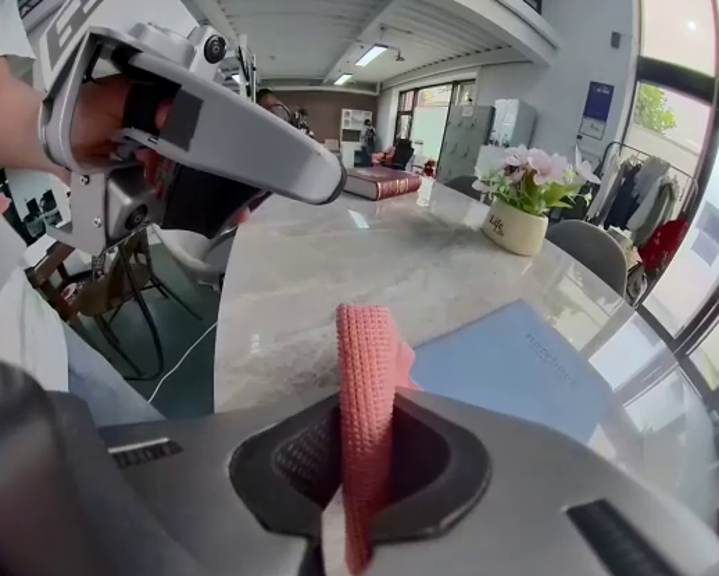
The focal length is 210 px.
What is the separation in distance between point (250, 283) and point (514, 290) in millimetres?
337

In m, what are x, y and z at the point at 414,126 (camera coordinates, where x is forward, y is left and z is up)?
(4.230, -1.308, 3.934)

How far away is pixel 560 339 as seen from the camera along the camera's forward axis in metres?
0.172

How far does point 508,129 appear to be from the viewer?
6.222ft

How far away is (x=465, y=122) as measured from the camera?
2.472 m

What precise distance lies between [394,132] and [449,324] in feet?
20.583

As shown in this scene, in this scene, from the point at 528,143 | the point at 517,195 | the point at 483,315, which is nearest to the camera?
the point at 483,315

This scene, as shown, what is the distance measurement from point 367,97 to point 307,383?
6891mm

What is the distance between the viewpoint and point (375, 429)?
0.067 m

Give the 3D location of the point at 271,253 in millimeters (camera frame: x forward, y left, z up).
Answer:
(276, 122, 47)

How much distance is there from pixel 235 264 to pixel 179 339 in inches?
47.13

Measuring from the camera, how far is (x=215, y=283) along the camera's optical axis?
1.325ft

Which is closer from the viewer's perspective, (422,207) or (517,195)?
(517,195)

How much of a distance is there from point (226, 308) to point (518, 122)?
3.363 meters

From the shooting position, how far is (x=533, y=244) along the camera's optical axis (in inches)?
12.42

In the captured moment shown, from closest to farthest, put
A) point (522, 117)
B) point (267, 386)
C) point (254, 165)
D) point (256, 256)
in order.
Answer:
point (254, 165) < point (267, 386) < point (256, 256) < point (522, 117)

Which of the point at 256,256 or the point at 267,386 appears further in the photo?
the point at 256,256

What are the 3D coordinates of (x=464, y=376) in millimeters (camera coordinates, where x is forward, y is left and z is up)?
(145, -80, -69)

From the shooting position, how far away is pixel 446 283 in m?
0.248

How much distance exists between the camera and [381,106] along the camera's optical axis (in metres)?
4.725

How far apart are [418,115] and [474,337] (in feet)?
19.048

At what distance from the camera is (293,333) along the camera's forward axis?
0.587ft

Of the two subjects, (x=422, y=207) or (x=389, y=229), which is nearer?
(x=389, y=229)
